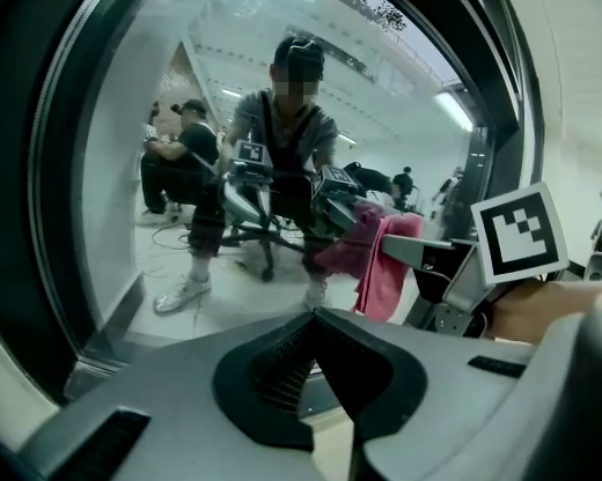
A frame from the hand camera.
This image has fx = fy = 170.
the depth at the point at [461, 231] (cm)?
42.2cm.

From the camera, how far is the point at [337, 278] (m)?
1.152m.

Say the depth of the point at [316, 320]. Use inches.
3.9in.

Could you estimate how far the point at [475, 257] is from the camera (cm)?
10.0cm.

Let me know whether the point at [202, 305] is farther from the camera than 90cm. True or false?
False.

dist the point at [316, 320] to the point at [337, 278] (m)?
1.098m.

